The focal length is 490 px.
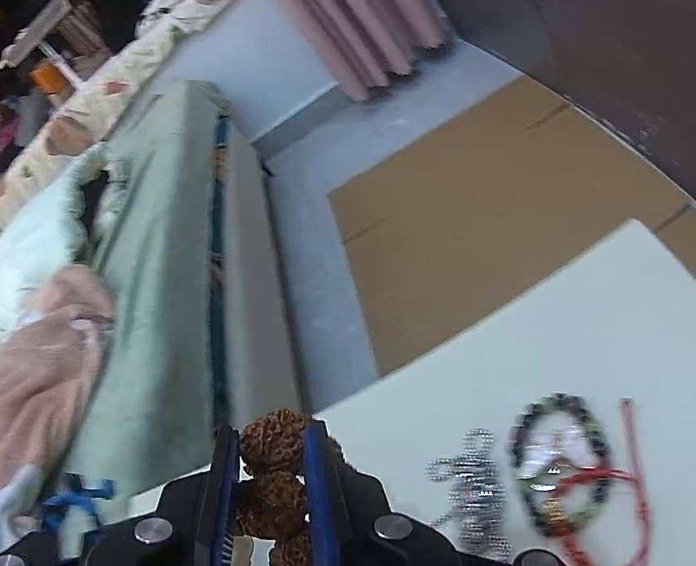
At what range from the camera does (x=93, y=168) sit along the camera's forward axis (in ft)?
3.20

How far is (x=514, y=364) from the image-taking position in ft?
0.90

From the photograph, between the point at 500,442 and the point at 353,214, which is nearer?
the point at 500,442

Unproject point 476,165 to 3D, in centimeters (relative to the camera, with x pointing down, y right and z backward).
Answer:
(-28.3, 31.6, -113.0)

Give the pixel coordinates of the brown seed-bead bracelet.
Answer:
(273,466)

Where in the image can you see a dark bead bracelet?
[558, 438]

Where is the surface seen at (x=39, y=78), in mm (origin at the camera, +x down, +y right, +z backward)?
(-805, -1124, -1452)

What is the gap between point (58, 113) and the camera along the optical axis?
150.8cm

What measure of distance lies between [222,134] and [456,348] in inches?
49.32

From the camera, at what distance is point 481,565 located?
7.8 cm

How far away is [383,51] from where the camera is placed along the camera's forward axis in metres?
1.47

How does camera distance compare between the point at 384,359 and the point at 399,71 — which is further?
the point at 399,71

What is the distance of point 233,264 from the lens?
91.3 centimetres

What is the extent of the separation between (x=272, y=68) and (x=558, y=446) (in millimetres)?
1625

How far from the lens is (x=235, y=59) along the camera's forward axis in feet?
5.01

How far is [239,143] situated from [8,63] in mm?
993

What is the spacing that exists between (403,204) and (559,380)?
3.194 feet

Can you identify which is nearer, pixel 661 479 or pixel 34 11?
pixel 661 479

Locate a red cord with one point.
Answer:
[625,506]

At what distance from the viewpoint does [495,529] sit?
21.9 cm

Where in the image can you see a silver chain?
(471, 494)
